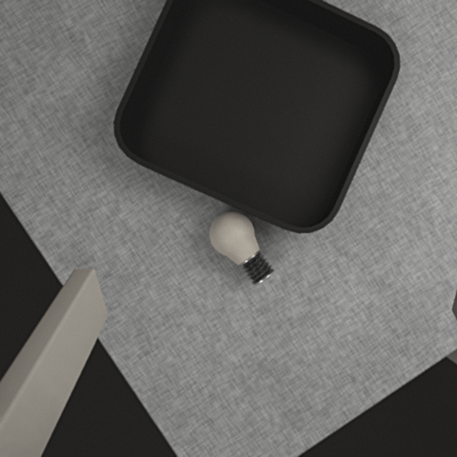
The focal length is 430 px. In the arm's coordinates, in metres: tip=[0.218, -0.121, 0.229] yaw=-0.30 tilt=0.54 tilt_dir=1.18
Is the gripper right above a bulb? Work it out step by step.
Bulb: pixel (240, 245)
Going straight down, the gripper lands at: (264, 243)
Offset right in the image ≈ -0.023 m
Offset up in the image ≈ 0.000 m
Image right, in the arm's axes = (cos(yaw), sin(yaw)) = (cos(-0.30), sin(-0.30)) = (0.955, -0.296)
Image up, in the arm's axes = (-sin(yaw), cos(yaw)) = (0.296, 0.955)
Move = offset right * image right + offset up * image up = -0.023 * (0.955, -0.296) + 0.000 * (0.296, 0.955) = (-0.022, 0.007) m
Goal = tip + move = (0.218, -0.121) + (-0.022, 0.007) = (0.196, -0.114) m
Length of the move = sqrt((-0.022)^2 + 0.007^2) = 0.023 m
Lined up (within 0.02 m)? 0.023 >= 0.02, so no
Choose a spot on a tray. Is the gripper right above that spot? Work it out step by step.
Tray: pixel (259, 104)
Going straight down, the gripper lands at: (264, 243)
Offset right in the image ≈ -0.003 m
Offset up in the image ≈ 0.141 m
Image right, in the arm's axes = (cos(yaw), sin(yaw)) = (cos(-0.30), sin(-0.30)) = (0.955, -0.296)
Image up, in the arm's axes = (-sin(yaw), cos(yaw)) = (0.296, 0.955)
Move = offset right * image right + offset up * image up = -0.003 * (0.955, -0.296) + 0.141 * (0.296, 0.955) = (0.039, 0.136) m
Goal = tip + move = (0.218, -0.121) + (0.039, 0.136) = (0.257, 0.015) m
Length of the move = sqrt(0.039^2 + 0.136^2) = 0.141 m
Lined up (within 0.02 m)? 0.141 >= 0.02, so no
